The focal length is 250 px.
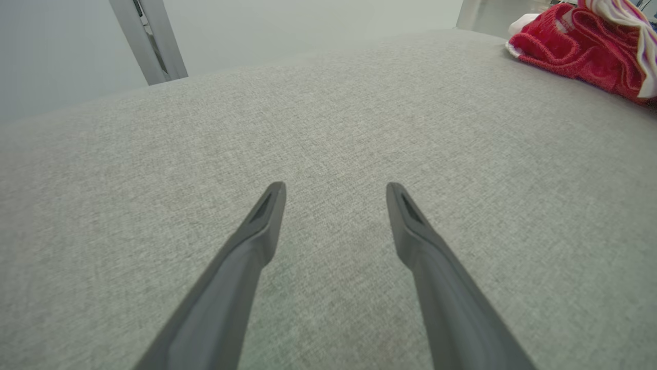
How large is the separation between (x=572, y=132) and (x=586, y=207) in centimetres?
9.2

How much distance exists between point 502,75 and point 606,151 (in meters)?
0.13

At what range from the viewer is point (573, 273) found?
11.5 cm

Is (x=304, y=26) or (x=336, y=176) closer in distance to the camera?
(x=336, y=176)

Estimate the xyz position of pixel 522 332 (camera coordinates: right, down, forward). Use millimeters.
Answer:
(77, 62, 96)

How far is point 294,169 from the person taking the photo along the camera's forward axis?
0.499 feet

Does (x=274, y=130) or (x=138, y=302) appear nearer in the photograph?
(x=138, y=302)

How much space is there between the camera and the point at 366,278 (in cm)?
10.7

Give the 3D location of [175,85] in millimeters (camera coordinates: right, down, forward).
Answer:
(-152, -91, 245)

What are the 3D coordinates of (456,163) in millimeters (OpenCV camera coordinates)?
(82, -9, 161)

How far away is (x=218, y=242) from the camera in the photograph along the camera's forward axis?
0.12 m

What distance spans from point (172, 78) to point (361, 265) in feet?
1.89

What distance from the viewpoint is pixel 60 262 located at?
0.351 feet

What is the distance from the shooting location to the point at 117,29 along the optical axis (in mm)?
411

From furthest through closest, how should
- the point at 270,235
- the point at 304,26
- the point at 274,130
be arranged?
the point at 304,26 > the point at 274,130 > the point at 270,235

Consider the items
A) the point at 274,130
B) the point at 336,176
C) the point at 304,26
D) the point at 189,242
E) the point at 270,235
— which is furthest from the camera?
the point at 304,26

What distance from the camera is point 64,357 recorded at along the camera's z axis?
0.08m

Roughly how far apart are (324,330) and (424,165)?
11.1 centimetres

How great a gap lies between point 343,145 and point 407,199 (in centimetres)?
8.3

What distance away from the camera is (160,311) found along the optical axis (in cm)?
9.6

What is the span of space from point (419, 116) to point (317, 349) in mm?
174

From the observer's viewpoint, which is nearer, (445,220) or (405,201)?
(405,201)

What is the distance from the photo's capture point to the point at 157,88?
0.24 meters
